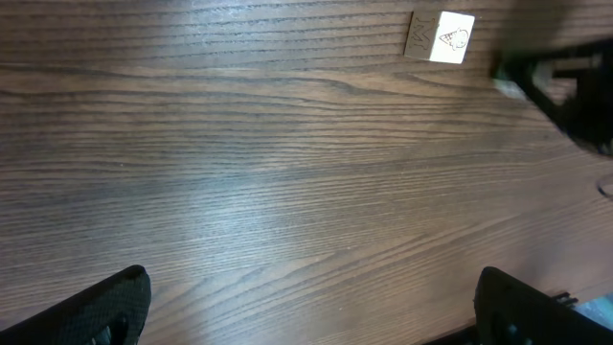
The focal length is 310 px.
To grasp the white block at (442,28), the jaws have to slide right.
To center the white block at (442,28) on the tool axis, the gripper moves 8.7 cm right and 6.8 cm up.
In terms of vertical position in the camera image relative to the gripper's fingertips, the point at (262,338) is further down.
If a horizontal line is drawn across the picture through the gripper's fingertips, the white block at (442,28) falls above it.
